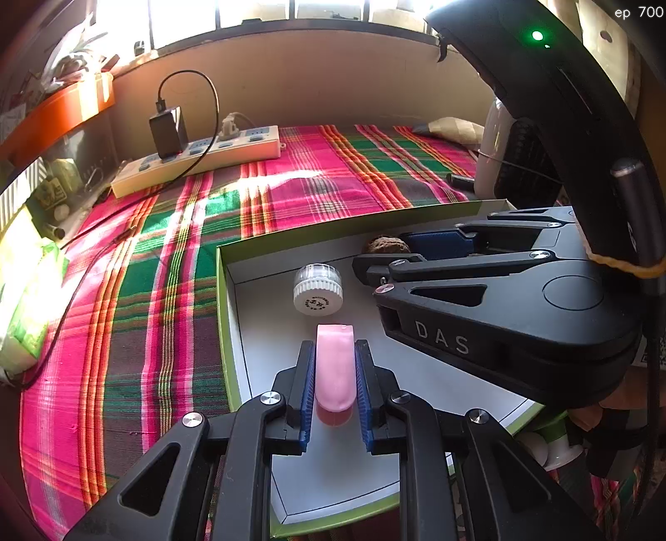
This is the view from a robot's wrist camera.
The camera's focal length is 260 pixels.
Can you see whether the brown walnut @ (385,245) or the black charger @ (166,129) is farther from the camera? the black charger
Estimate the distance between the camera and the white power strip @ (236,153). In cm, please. 27.5 centimetres
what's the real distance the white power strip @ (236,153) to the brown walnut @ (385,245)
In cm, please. 24.1 centimetres
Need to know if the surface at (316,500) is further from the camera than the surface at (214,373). nope
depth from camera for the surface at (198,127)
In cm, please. 38.0 centimetres
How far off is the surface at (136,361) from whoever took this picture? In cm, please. 12.4 centimetres
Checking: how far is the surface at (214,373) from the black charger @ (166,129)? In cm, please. 31.0 centimetres
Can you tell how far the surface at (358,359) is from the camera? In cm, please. 10.4 centimetres
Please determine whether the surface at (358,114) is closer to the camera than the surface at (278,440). nope
